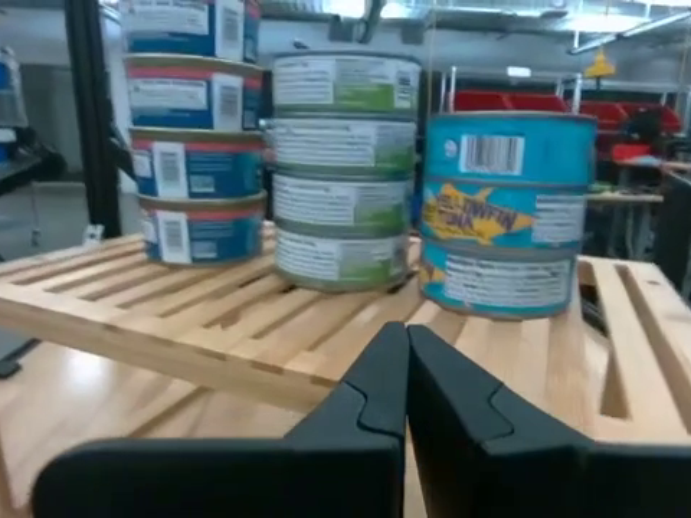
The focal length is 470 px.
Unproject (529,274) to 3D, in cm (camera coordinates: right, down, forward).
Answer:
(8.5, 0.7, 21.2)

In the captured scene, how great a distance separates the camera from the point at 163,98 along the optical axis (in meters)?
0.276

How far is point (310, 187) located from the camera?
0.250 metres

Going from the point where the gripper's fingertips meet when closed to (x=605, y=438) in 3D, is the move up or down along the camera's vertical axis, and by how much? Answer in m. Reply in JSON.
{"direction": "down", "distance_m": 0.032}

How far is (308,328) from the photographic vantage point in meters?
0.214

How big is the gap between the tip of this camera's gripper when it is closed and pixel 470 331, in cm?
10.8

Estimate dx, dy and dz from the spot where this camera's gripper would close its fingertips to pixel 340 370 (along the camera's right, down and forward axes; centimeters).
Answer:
(-1.7, 2.2, 6.5)

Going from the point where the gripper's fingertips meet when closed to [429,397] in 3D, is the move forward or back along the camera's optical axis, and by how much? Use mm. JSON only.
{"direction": "back", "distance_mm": 26}

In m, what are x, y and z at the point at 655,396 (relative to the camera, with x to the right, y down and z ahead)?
(0.105, 0.047, 0.152)

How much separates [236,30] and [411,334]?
24.7cm

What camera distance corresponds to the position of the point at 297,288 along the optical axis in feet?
0.906

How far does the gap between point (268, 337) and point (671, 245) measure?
2081 millimetres

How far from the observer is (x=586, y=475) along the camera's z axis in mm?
37

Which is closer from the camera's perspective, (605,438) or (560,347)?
(605,438)

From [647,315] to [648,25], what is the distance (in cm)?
554.5

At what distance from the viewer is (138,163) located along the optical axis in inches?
11.74

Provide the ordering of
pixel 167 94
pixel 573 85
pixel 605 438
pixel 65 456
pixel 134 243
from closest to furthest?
pixel 65 456, pixel 605 438, pixel 167 94, pixel 134 243, pixel 573 85

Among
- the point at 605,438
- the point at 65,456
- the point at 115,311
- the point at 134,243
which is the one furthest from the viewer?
the point at 134,243

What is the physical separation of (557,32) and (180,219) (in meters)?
5.352

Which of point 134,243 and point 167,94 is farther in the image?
point 134,243

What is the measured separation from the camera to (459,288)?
22.5 centimetres

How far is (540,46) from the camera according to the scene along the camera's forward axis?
15.141 ft

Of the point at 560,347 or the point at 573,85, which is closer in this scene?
the point at 560,347

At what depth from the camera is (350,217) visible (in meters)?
0.251

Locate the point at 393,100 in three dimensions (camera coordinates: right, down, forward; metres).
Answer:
(0.025, -0.082, 0.242)

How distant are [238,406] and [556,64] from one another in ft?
17.031

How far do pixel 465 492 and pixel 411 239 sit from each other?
0.321m
